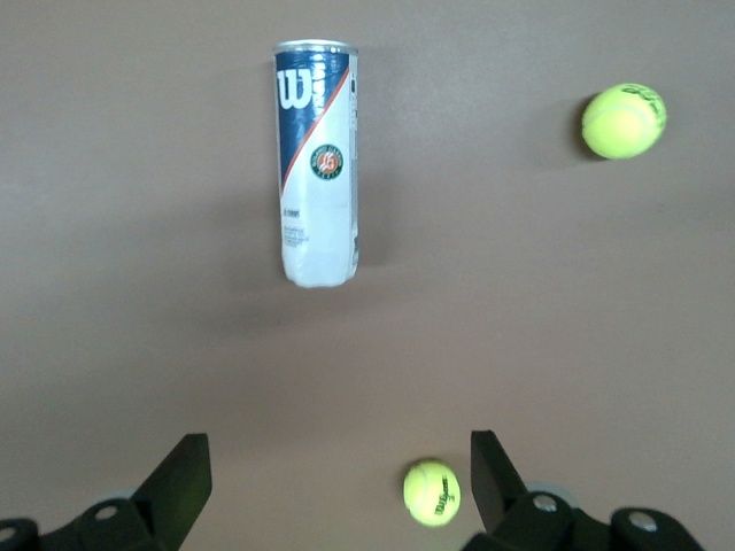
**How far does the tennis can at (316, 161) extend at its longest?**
Roughly 209 mm.

